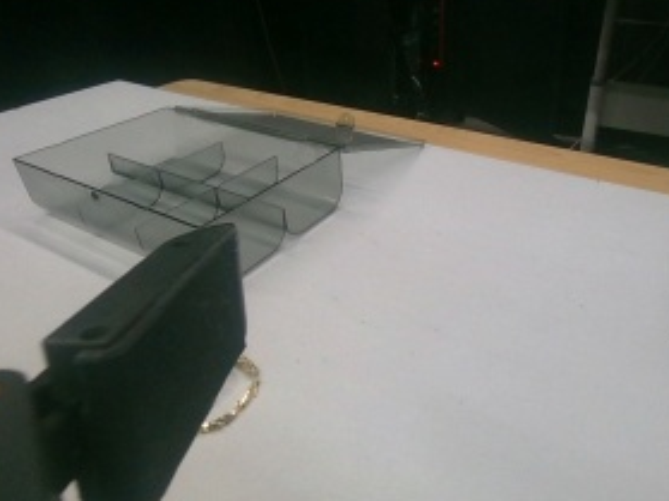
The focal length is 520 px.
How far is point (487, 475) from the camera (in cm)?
19.6
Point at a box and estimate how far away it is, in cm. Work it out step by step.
Position in the image: (178, 192)
Opposite edges: (28, 152), (336, 205)
Span in the image = sqrt((336 - 28)**2 + (205 - 152)**2) = 313 px
Physical span ~ 21.3 cm
Distance = focal length * physical span / span in the image = 520 * 21.3 / 313 = 35.4 cm
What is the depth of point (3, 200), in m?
0.394
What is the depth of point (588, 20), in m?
1.796
